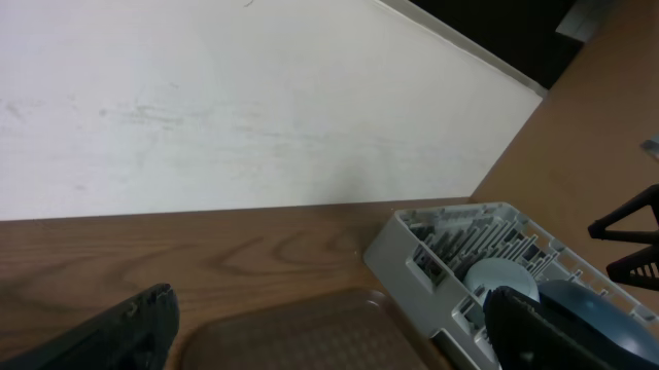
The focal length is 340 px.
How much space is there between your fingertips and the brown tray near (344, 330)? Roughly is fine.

15 in

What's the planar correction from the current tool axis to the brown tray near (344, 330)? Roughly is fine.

1 in to the right and 11 in down

